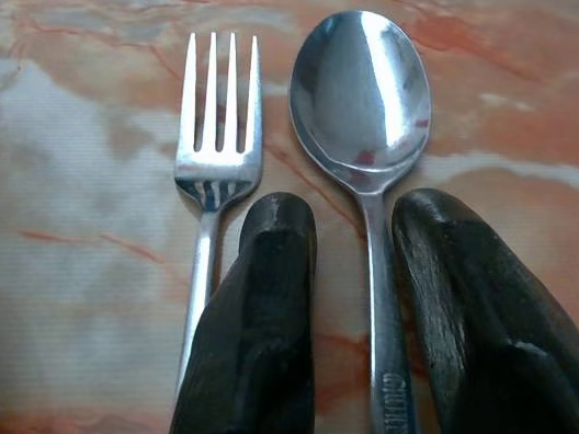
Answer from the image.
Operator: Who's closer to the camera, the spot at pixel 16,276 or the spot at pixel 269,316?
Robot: the spot at pixel 269,316
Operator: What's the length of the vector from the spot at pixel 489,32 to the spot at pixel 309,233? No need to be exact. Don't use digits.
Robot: thirteen centimetres
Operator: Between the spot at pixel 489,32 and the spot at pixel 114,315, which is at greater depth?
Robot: the spot at pixel 489,32
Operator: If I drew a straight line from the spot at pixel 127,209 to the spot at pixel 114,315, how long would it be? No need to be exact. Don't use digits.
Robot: three centimetres
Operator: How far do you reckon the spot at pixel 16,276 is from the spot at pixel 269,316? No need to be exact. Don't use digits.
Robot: seven centimetres
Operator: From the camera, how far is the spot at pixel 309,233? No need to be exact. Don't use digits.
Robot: ten centimetres
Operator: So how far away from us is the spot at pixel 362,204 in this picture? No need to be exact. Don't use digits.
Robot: twelve centimetres
